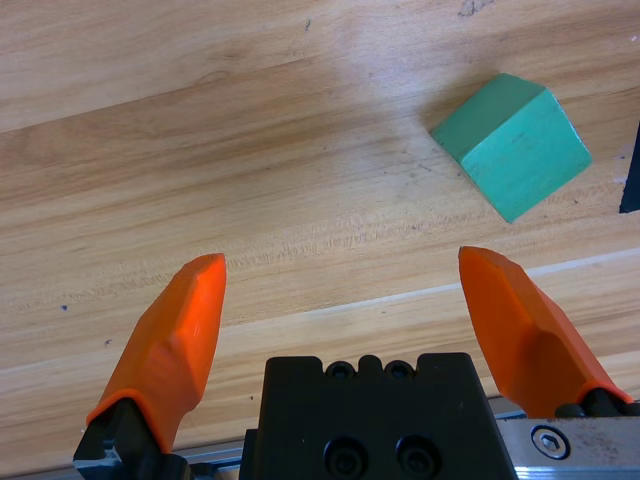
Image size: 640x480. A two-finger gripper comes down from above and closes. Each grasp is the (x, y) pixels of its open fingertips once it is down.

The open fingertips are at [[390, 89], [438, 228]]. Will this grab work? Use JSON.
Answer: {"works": false, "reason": "slips"}

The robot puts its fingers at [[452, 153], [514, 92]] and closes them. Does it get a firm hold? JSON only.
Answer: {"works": false, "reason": "too_narrow"}

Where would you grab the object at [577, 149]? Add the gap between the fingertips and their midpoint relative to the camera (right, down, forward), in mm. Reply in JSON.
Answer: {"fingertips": [[440, 185], [556, 90]], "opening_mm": 63, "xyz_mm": [82, -48, 181]}

